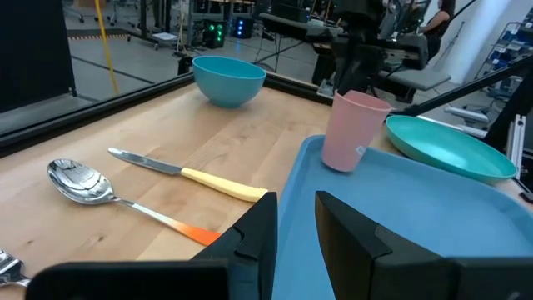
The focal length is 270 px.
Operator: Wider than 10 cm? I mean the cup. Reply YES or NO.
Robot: NO
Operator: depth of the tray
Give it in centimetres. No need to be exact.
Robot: 37 cm or so.
